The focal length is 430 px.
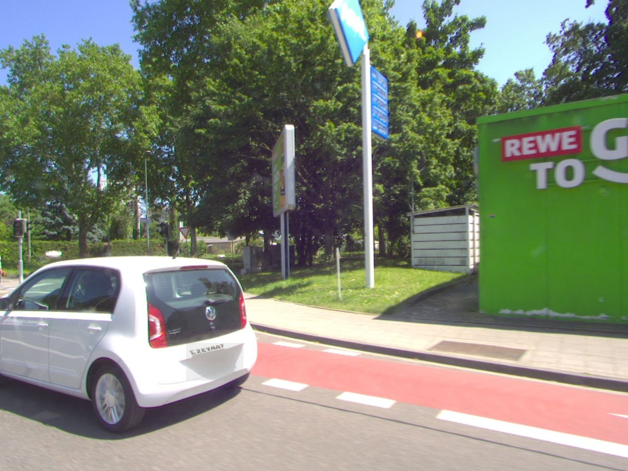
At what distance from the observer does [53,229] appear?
55.9 metres

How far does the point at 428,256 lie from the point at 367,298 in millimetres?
6405

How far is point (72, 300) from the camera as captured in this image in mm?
4171

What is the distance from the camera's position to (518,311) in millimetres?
8218

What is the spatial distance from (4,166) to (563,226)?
135 feet

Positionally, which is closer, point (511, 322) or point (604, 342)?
point (604, 342)

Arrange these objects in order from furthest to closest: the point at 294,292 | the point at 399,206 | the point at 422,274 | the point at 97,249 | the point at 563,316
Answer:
the point at 97,249
the point at 399,206
the point at 422,274
the point at 294,292
the point at 563,316

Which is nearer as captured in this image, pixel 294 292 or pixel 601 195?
pixel 601 195

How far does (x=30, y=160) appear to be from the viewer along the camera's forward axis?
31.9m

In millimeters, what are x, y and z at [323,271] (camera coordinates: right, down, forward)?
(370, 1441, 17763)

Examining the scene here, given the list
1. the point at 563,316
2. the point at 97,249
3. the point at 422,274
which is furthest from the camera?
the point at 97,249

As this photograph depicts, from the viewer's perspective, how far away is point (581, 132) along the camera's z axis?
25.1ft

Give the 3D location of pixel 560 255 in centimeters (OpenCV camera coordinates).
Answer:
(447, 36, 790)

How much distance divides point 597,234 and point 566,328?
169 cm

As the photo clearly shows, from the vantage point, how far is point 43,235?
166 ft

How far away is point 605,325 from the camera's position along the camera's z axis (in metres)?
7.33

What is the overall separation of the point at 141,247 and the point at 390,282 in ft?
175

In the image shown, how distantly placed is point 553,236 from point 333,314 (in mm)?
4544

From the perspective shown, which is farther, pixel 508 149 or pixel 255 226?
pixel 255 226

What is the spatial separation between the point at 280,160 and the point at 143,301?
13.5 metres

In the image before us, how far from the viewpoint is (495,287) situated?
8415mm

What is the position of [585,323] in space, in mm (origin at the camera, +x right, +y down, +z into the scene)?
(4748, 1493, 7576)

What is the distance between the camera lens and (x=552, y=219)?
7.97 metres
